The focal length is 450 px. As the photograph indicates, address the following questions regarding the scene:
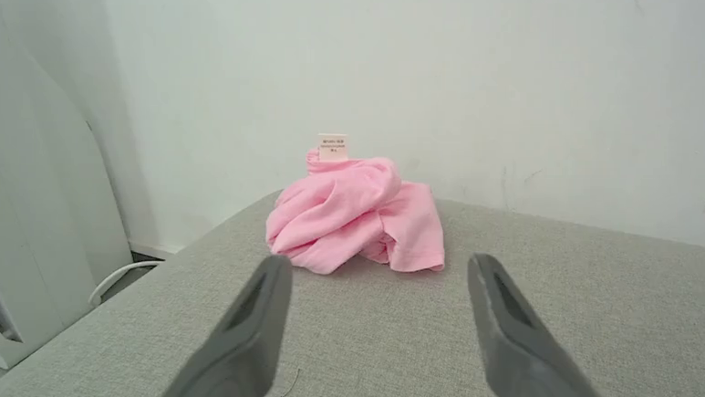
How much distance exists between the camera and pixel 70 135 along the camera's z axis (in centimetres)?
91.3

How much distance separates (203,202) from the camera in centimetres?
96.6

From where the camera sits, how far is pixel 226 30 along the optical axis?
2.542 ft

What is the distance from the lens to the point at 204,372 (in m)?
0.072

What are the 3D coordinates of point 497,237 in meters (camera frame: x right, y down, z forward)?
(0.144, 0.039, 0.432)

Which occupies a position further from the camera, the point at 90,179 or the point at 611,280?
the point at 90,179

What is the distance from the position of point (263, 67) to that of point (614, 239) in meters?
0.595

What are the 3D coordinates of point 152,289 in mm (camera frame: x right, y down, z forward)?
(-175, 81, 402)

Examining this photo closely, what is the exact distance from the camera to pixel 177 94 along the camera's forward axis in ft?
2.885

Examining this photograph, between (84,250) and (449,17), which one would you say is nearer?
(449,17)

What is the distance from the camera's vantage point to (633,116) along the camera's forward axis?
549 millimetres

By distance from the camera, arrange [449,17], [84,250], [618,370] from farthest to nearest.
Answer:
[84,250] > [449,17] > [618,370]

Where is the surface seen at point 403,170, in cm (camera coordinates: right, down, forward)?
(8.3, -4.5, 72.8)

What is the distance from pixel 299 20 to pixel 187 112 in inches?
12.13

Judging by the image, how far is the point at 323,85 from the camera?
0.735 meters

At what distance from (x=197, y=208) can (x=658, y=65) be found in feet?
2.836

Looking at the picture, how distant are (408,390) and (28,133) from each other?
809mm

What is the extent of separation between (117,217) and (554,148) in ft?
3.129

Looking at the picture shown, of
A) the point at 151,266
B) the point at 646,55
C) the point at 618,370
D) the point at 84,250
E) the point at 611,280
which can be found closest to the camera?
the point at 618,370

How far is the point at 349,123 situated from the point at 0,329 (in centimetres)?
73.4

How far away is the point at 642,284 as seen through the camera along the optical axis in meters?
0.345

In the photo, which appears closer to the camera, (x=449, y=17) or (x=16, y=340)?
(x=449, y=17)

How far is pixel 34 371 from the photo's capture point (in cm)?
32.5
